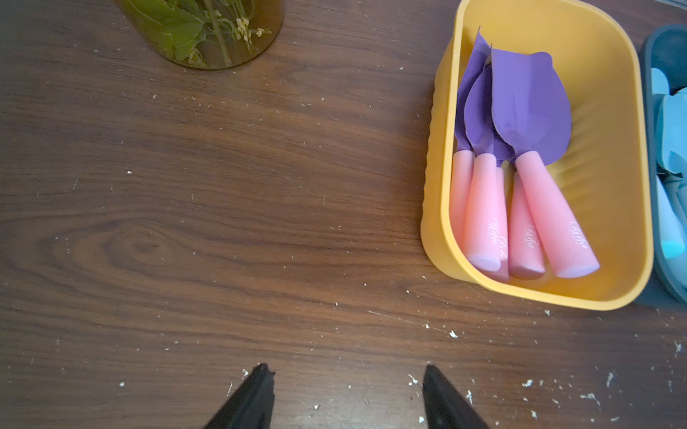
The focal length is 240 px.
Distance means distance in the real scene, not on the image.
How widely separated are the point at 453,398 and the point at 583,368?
0.837 feet

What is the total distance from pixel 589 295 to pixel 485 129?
150mm

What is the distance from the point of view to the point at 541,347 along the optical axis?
222mm

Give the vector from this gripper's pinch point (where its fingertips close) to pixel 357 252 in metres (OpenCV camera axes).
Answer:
(0.013, -0.027, 0.124)

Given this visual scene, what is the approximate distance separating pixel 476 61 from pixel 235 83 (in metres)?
0.228

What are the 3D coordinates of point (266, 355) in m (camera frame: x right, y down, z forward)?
(-0.063, 0.100, 0.196)

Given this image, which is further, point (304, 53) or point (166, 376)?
point (304, 53)

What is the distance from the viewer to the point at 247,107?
9.10 inches

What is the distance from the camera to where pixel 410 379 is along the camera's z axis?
8.06 inches

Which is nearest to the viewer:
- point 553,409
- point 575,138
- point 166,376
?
point 166,376

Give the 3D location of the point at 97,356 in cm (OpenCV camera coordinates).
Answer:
(-18.9, 9.4, 18.3)

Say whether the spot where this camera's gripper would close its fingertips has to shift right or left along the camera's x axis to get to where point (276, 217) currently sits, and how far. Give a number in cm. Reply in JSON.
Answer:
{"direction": "left", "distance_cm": 6.0}

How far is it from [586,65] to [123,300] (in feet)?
1.527

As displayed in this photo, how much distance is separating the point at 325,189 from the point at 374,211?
5.0cm

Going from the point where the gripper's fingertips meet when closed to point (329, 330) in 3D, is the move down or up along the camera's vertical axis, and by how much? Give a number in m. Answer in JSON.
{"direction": "down", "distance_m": 0.034}

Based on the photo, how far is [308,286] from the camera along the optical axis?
209mm

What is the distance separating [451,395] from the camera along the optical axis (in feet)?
0.240

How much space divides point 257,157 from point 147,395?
198mm

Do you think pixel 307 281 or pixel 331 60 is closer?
pixel 307 281

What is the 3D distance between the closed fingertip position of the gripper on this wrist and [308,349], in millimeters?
119

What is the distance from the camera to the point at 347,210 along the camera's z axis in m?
0.225

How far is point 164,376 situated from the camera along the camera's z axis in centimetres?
18.6

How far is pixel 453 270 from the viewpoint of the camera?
0.184 meters

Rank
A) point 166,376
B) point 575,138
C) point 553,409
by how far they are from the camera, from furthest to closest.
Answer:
point 575,138 > point 553,409 > point 166,376

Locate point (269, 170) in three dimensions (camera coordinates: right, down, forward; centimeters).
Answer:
(-6.8, -4.7, 22.3)

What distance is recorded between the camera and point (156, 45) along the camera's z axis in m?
0.216

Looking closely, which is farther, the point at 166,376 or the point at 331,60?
the point at 331,60
